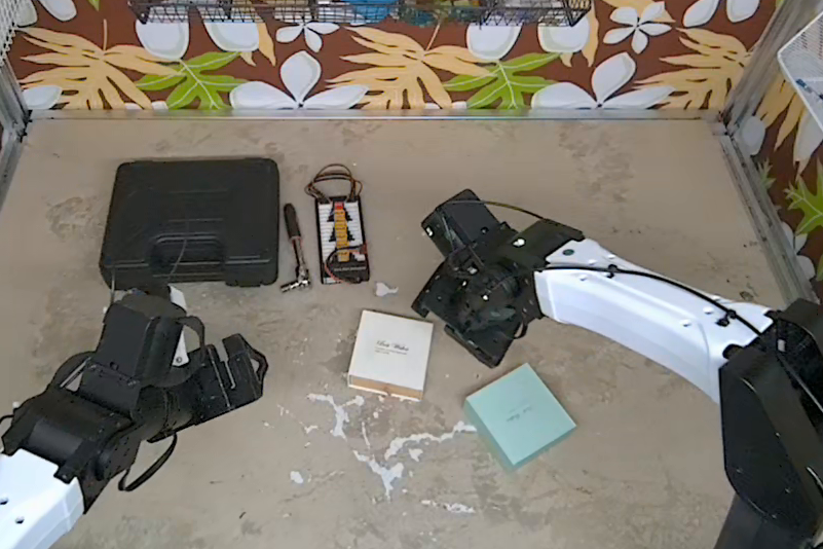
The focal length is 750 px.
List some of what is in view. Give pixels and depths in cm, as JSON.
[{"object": "chrome ratchet wrench", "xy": [293, 228], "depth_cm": 107.9}, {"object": "black plastic tool case", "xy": [179, 220], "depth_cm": 103.3}, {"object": "black charging board yellow connectors", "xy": [343, 257], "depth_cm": 104.0}]
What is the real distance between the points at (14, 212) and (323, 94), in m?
0.51
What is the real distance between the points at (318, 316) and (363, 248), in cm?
11.9
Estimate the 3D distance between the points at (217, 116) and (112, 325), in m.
0.70
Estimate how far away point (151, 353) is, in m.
0.62
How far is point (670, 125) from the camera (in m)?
1.24
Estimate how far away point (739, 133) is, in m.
1.27
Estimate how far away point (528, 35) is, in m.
1.15
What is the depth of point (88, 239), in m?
1.08
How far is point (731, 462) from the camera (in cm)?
51.3
